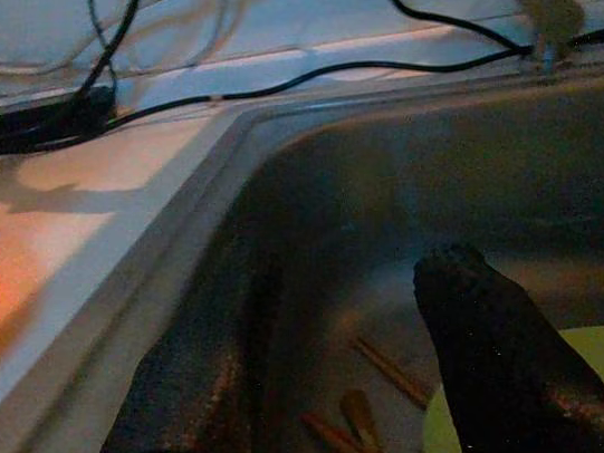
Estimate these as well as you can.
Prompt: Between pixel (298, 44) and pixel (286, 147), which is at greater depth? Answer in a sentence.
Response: Pixel (298, 44) is the farther one.

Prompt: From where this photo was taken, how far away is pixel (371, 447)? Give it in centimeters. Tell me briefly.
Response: Roughly 24.3 cm.

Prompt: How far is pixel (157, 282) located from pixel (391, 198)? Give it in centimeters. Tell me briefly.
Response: Looks like 19.8 cm.

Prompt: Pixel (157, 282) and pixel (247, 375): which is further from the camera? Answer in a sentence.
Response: The farther one is pixel (157, 282).

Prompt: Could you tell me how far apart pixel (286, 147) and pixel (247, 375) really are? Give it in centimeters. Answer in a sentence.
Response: I'd say 23.7 cm.

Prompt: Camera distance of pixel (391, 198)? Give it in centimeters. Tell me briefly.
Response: Roughly 31.9 cm from the viewpoint.

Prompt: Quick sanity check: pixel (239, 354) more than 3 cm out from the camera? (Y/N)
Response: Y.

